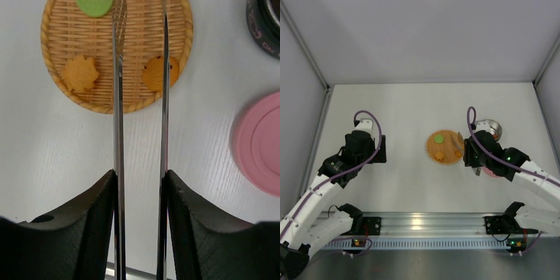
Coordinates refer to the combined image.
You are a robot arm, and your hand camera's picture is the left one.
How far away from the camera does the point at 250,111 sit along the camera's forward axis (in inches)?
9.70

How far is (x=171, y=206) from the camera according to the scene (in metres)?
0.111

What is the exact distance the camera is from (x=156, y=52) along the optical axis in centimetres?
26.3

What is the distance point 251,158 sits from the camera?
0.826ft

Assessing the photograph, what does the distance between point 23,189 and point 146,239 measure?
0.186 metres

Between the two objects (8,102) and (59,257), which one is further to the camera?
(8,102)

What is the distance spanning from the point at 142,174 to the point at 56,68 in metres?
0.167

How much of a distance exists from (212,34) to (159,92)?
9.2 cm

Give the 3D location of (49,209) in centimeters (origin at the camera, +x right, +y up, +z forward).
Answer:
(-12.7, -9.8, 32.2)

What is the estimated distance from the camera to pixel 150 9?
0.848ft

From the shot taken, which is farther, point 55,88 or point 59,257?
point 55,88

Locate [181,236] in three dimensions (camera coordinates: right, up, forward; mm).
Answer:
(15, -35, 82)

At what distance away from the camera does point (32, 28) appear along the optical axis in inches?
11.72

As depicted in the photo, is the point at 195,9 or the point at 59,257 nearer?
the point at 59,257

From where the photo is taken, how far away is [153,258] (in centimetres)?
30.3

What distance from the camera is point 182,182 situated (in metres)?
0.118

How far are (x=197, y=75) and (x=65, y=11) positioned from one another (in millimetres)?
174

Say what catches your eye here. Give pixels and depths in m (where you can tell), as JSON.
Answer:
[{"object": "lunch box", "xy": [277, 43], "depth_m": 0.212}, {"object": "orange woven plate", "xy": [65, 35], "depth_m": 0.276}, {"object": "green disc", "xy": [95, 6]}]
